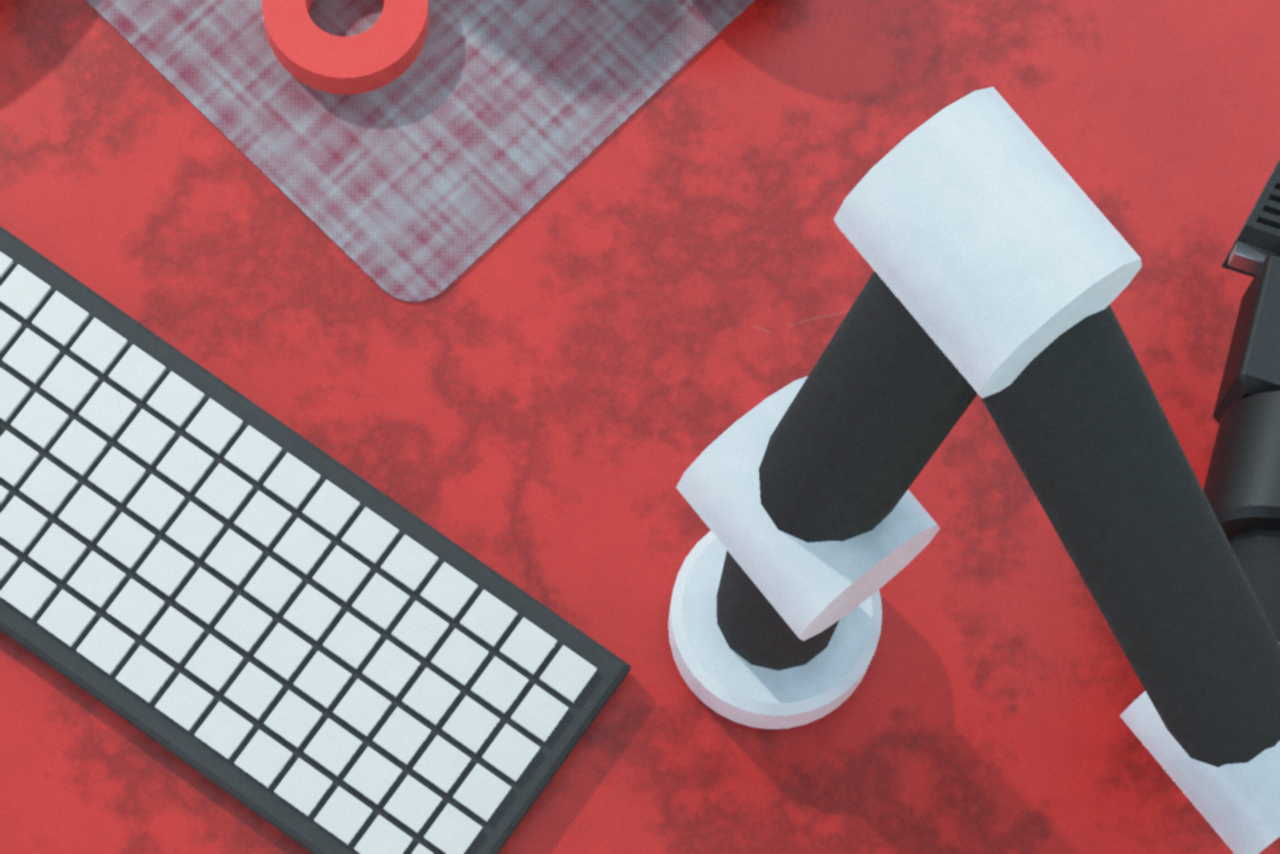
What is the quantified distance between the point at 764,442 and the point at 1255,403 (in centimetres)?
20.3

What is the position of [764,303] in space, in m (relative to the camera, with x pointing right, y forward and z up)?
(0.050, 1.488, 0.050)

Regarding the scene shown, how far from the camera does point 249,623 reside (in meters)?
1.43

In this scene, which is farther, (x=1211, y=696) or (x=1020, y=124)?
(x=1211, y=696)

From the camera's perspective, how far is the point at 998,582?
57.49 inches

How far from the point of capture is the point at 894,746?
1441 mm

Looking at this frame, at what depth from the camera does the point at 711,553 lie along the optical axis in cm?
142.4

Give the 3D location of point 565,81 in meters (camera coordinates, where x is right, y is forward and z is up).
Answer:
(-0.031, 1.510, 0.141)

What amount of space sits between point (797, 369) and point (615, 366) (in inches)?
2.88

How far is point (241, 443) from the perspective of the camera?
4.752 feet

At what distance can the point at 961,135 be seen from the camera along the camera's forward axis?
41.84 inches

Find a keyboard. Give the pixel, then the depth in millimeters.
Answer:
(265, 595), 1432 millimeters

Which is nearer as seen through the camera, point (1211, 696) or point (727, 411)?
point (1211, 696)

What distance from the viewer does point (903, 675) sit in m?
1.45

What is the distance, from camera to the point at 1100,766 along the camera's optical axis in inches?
56.75

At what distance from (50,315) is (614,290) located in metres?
0.23

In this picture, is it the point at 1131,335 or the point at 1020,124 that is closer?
the point at 1020,124

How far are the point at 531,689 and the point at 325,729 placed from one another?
0.265ft
